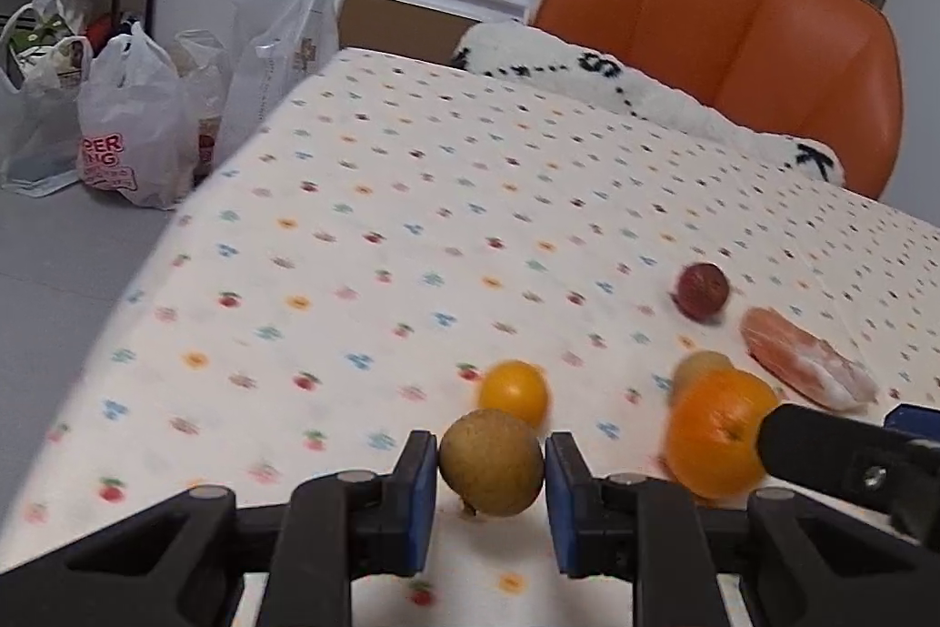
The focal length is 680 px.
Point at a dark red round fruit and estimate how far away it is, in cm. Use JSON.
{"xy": [701, 293], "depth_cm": 29.6}
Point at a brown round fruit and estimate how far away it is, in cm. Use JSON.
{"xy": [489, 450], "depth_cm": 14.4}
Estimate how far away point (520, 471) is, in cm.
14.4
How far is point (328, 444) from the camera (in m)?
0.196
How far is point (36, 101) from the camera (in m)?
1.177
